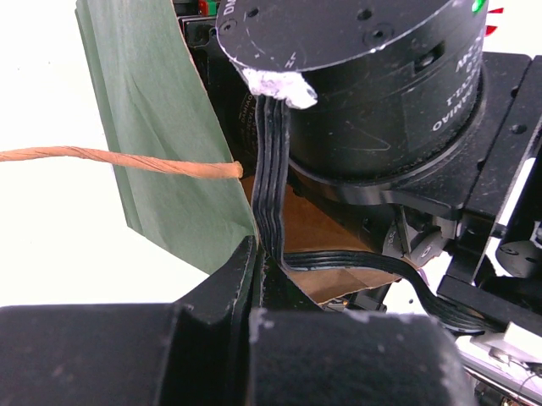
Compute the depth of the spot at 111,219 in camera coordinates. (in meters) About 0.344 meters.
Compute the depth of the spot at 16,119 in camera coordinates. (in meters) About 0.284 meters.
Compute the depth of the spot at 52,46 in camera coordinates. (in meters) About 0.289 meters.
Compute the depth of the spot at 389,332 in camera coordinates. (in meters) About 0.032 meters.
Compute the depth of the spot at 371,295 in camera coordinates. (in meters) About 0.448 meters.
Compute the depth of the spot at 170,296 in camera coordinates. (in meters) About 0.401 meters.
